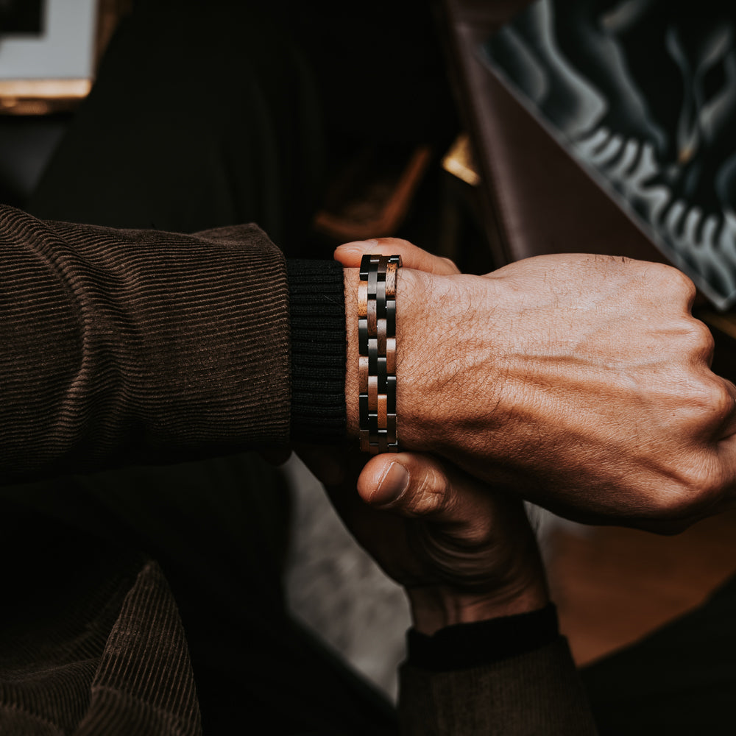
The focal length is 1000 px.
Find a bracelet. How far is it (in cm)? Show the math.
Pixel: (377, 352)
Edges: (377, 255), (377, 453)
Size in pixels = 453 - 255 = 198 px
Actual size ~ 7.1 cm
Depth = focal length * actual size / size in pixels = 1000 * 7.1 / 198 = 35.9 cm
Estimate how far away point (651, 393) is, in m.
0.37
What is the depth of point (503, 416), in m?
0.37
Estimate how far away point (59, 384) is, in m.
0.32
